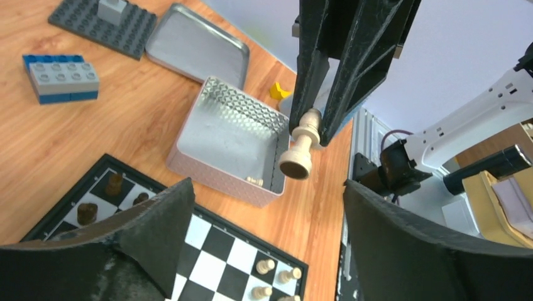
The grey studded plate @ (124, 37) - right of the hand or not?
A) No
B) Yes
A
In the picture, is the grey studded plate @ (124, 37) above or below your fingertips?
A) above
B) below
A
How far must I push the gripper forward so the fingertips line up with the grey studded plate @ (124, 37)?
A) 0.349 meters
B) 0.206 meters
A
